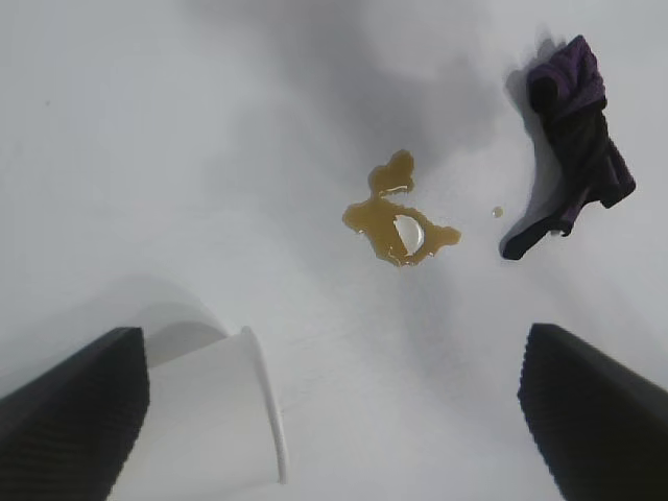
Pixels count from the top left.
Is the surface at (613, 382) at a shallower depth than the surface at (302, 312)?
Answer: yes
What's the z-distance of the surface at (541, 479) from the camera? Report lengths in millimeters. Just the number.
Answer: 384
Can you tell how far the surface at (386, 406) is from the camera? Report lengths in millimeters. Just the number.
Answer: 328
